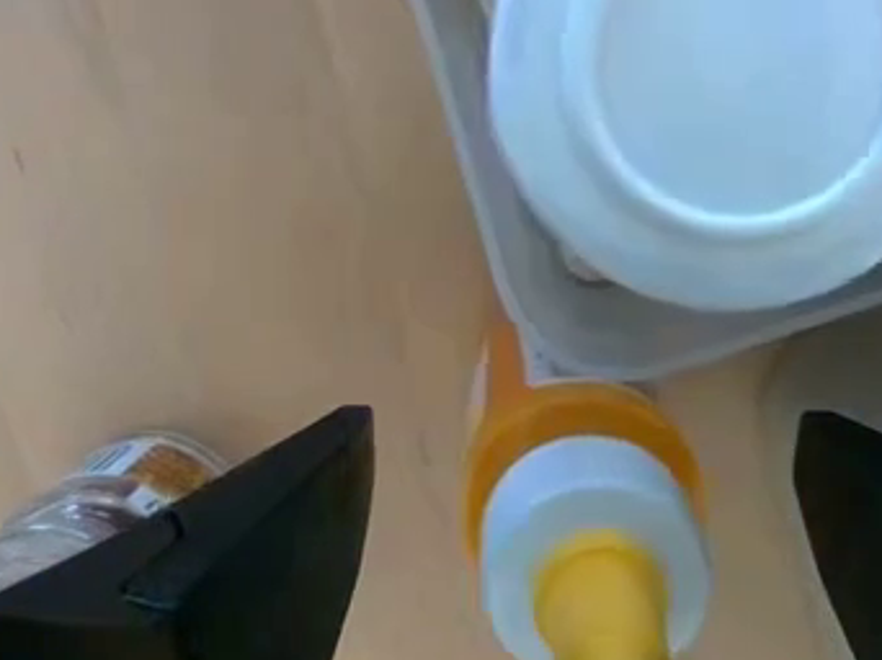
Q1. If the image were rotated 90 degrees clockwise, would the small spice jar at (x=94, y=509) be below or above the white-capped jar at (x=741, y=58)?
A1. above

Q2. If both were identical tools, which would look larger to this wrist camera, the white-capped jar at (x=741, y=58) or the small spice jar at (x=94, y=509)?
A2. the white-capped jar

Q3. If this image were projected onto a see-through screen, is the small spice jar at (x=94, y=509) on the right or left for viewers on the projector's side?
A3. left

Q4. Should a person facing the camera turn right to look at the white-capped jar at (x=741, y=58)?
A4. no

